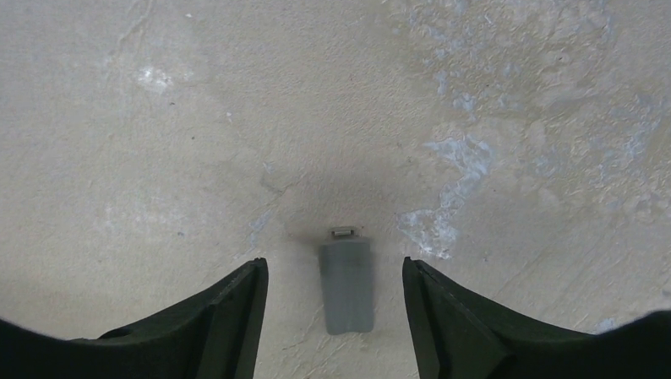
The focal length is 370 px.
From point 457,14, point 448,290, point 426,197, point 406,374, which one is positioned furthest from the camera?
point 406,374

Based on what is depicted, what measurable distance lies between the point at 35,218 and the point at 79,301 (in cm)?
4.5

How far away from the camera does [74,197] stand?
16.6cm

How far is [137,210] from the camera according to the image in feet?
0.551

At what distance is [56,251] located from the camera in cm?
17.2

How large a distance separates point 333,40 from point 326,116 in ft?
0.101

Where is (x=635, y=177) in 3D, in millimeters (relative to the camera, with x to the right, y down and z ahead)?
(142, -6, 170)

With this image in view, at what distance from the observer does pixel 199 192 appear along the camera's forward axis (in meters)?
0.166

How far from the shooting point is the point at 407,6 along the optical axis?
0.487 ft

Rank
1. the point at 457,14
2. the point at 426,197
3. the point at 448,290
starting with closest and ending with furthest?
the point at 448,290
the point at 457,14
the point at 426,197

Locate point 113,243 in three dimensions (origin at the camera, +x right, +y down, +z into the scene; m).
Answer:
(-0.104, 0.025, 0.172)

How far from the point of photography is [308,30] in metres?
0.150

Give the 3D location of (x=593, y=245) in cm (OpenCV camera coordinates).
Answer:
(12.9, 2.8, 17.9)

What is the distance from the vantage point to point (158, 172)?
0.537 feet

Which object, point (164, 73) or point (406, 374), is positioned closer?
point (164, 73)

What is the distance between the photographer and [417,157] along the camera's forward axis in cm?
16.5

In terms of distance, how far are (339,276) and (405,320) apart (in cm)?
4.6

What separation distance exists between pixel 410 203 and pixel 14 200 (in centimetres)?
17.9

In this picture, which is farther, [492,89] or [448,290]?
[492,89]

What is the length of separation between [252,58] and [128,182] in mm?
79

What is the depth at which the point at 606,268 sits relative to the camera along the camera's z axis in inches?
7.18

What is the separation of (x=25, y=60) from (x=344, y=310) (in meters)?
0.174

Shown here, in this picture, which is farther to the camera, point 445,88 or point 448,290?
point 445,88
